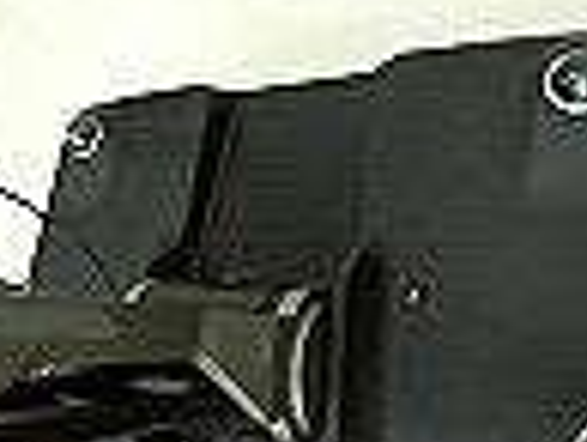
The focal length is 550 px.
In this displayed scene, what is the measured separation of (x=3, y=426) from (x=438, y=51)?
434 millimetres

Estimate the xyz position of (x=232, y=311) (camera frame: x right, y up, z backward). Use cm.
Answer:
(-4.2, -6.3, -37.8)

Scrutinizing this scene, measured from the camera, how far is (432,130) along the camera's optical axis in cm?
47.7

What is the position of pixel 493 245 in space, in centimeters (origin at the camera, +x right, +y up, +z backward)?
(15.7, -1.9, -43.7)

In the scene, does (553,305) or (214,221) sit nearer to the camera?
(553,305)

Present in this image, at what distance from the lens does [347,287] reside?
17.74 inches

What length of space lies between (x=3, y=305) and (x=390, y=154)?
34.8 centimetres

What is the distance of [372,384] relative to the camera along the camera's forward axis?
43.5cm

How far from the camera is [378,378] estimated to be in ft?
1.428

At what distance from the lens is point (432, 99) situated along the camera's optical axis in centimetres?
48.4

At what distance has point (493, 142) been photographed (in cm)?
45.7

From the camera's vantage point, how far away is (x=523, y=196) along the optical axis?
44.0cm

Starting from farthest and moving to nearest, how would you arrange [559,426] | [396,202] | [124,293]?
1. [124,293]
2. [396,202]
3. [559,426]

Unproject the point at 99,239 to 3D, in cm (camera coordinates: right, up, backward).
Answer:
(-22.2, -2.1, -61.8)

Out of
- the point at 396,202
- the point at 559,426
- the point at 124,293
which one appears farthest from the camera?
the point at 124,293

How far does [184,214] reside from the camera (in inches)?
22.56

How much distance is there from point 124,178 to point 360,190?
0.922ft

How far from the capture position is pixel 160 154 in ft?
2.016

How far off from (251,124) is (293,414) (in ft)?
1.135

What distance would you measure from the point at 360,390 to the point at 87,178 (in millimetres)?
418

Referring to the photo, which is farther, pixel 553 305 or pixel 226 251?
pixel 226 251

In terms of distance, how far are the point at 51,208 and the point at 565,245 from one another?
0.547 metres
